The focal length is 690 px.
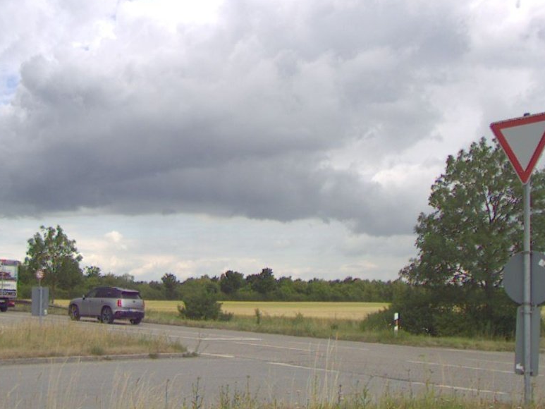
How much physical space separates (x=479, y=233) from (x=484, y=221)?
2371 mm

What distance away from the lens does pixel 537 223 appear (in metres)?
30.7

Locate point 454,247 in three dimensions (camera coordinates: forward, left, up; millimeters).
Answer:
(31194, -7601, -1833)

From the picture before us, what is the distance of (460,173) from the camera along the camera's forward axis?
33.3m

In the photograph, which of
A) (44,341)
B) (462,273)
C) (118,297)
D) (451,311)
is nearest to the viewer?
(44,341)

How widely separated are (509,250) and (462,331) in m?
5.86

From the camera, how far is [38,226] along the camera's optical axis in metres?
54.4

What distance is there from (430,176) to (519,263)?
215 inches

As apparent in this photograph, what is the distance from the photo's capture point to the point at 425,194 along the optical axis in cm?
3294

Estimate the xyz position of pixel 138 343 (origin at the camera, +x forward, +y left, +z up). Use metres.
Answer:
(13.93, 2.77, -2.76)

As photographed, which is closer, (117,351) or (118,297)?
(117,351)

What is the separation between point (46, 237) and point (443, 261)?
3294cm

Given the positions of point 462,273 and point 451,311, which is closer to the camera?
point 451,311

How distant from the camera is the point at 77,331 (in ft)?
46.7

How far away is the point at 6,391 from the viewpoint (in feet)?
27.7

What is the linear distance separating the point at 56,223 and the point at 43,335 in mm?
42773

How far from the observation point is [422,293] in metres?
33.7

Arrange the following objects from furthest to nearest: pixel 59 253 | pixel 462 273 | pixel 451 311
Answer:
pixel 59 253
pixel 462 273
pixel 451 311

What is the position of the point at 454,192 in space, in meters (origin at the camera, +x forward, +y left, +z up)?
(34.45, -8.32, 0.42)

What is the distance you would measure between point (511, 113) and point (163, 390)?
5307 mm

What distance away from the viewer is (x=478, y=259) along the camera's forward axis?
3014 cm

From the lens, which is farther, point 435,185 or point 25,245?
point 25,245

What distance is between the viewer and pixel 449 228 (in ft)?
109
